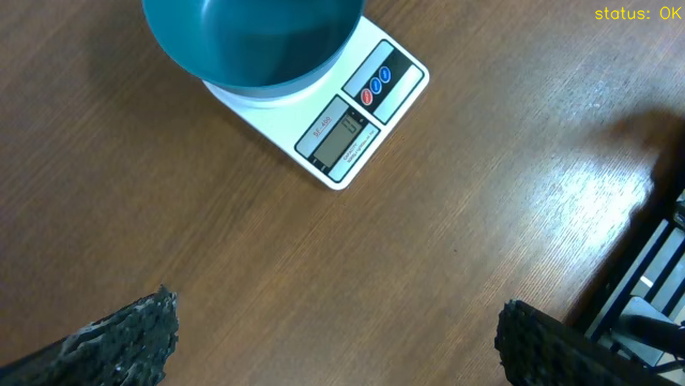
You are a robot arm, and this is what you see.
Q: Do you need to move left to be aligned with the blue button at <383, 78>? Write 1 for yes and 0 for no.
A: 0
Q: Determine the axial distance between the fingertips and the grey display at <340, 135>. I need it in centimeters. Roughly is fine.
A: 25 cm
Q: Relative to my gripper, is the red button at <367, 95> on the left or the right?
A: right
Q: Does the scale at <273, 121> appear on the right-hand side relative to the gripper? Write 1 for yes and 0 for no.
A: 0
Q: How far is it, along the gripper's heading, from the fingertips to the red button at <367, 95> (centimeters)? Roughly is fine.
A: 27 cm
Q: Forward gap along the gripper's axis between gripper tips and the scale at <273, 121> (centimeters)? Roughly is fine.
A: 25 cm
